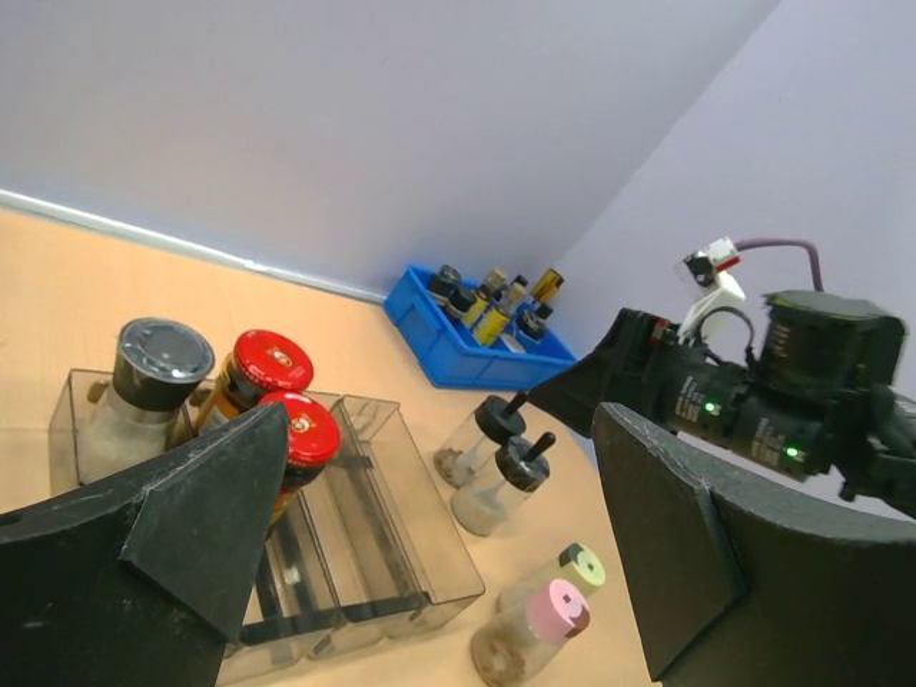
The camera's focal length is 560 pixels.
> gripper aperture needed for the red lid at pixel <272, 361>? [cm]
6.3
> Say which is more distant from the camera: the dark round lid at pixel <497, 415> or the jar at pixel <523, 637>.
dark round lid
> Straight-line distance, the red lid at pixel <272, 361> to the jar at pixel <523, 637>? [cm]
32.0
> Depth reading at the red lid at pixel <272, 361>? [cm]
43.0
